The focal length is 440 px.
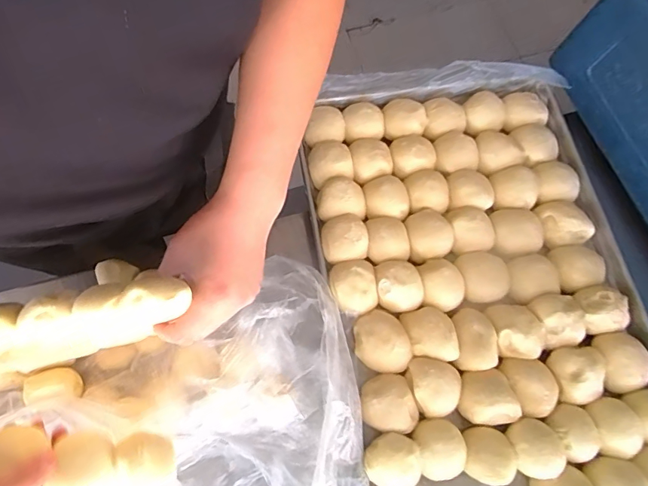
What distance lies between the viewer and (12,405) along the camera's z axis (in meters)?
0.468

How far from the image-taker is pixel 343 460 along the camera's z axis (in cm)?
49.0

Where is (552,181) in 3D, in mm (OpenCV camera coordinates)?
(316, -87, 682)

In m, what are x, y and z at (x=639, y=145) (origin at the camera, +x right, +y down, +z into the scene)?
(0.412, -0.132, 0.660)

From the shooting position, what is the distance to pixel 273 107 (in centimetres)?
38.1

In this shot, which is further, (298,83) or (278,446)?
(278,446)

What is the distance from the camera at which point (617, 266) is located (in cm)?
65.0

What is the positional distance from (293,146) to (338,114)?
0.274 m

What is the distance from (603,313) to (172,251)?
1.760 feet

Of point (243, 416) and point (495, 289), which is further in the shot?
point (495, 289)

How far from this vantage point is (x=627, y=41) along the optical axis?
2.099ft

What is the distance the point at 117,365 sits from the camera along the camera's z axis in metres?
0.505

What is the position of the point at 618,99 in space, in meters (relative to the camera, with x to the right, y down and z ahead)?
(0.393, -0.196, 0.667)

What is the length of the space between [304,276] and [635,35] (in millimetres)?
526

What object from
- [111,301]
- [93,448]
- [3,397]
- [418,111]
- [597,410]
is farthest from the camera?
[418,111]

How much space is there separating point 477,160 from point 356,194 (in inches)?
7.60

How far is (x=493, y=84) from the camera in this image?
2.342ft

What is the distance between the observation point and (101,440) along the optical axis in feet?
1.270

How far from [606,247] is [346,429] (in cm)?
43.8

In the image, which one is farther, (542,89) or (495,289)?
(542,89)

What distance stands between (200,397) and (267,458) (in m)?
0.098

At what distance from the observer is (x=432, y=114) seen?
69.6 cm

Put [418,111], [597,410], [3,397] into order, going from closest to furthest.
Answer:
[3,397], [597,410], [418,111]
